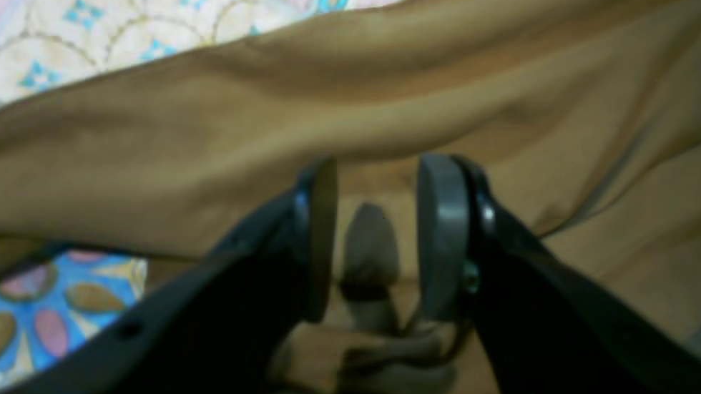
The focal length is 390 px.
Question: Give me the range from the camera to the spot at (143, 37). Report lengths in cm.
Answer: 16.2 centimetres.

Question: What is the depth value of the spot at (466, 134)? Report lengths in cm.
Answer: 18.5 centimetres, roughly.

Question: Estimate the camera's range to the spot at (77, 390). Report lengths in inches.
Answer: It's about 2.0 inches away.

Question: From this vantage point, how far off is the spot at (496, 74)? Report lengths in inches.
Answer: Depth: 7.7 inches.

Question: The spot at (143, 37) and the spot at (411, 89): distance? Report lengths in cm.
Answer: About 11.2 centimetres.

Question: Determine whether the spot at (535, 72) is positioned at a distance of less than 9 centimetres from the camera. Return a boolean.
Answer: False

